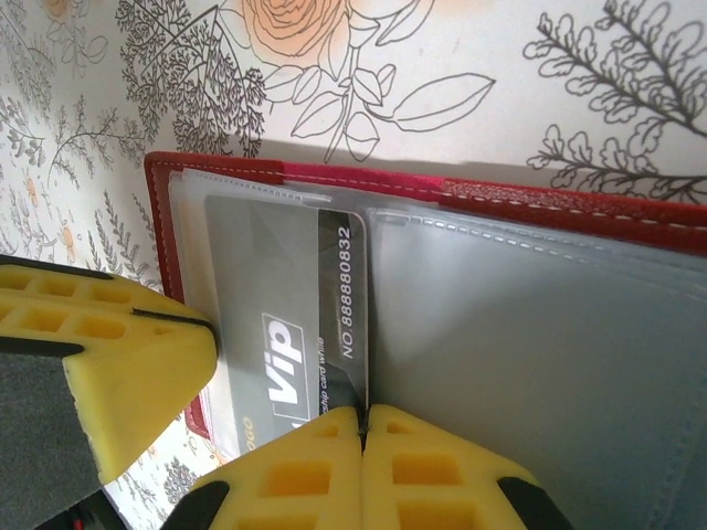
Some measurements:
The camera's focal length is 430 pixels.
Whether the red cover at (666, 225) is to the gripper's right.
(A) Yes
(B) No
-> (A) Yes
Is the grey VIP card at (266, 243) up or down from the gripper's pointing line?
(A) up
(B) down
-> (A) up
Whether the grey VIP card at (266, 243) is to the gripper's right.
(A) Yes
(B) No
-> (B) No
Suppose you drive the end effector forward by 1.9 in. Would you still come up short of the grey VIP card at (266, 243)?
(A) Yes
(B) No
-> (B) No
